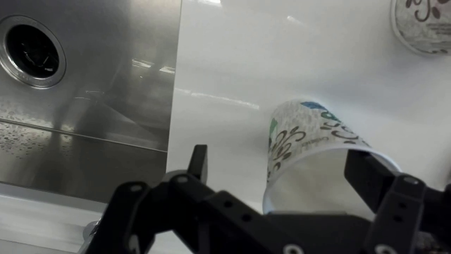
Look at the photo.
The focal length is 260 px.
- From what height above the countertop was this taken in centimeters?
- The camera is at 23.8 centimeters.
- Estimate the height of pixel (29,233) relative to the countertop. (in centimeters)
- It's 0.0 centimeters up.
